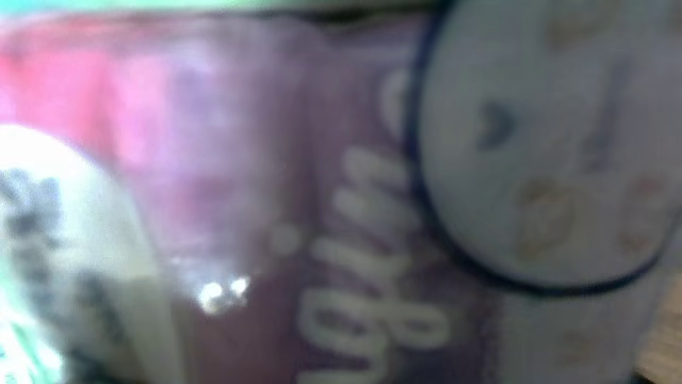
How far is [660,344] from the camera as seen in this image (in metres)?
0.103
